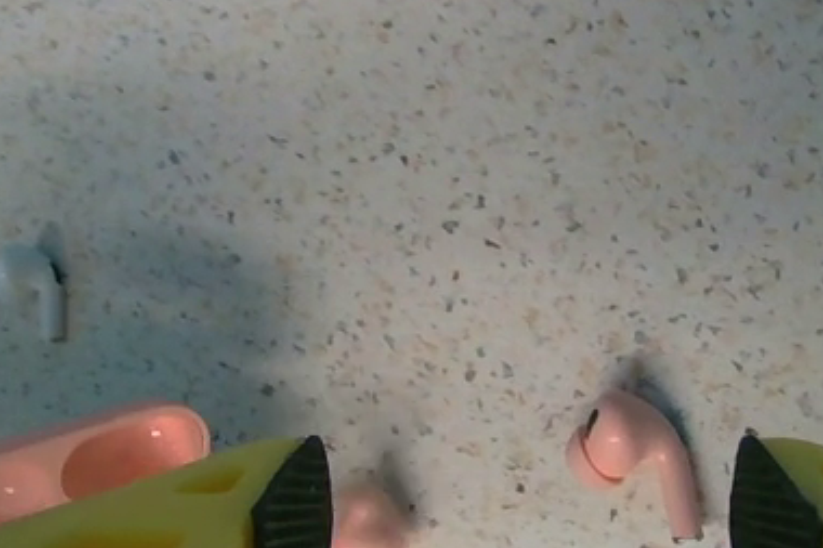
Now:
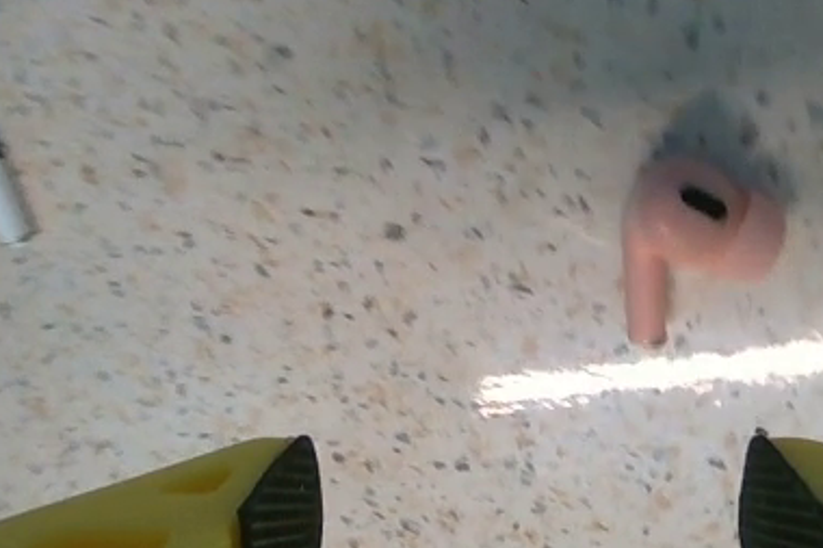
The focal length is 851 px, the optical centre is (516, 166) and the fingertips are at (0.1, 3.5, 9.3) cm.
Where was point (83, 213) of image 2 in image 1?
[96, 332]
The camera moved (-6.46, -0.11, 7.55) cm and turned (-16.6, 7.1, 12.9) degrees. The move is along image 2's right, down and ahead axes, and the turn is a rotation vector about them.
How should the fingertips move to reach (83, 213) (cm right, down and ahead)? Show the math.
Same point in image 1: (96, 332)
Lens distortion: small
Corrected for the turn = (96, 332) rotated by (16.6, -7.1, -12.9) degrees = (-5, 193)
Parallax in x = -5 - 83 = -88 px
Pixels from centre = -5 - 516 = -521 px
Depth = (focal length · move right - pixels from centre · move ahead) / parallax = (851 · (-6.46) - (-521) · 7.55) / (-88) = (-5497.46 - (-3933.55)) / (-88) = -1563.91 / (-88) = 17.8 cm
Right of the camera = (x - centre x) · depth / focal length = (83 - 516) · 17.8 / 851 = -9.1 cm
Down from the camera = (y - centre y) · depth / focal length = (213 - 166) · 17.8 / 851 = 1.0 cm
Offset = (right, down, depth) - fingertips = (-9.1, 1.0, 17.8) - (0.1, 3.5, 9.3) = (-9.2, -2.5, 8.5) cm
Between the fingers? no
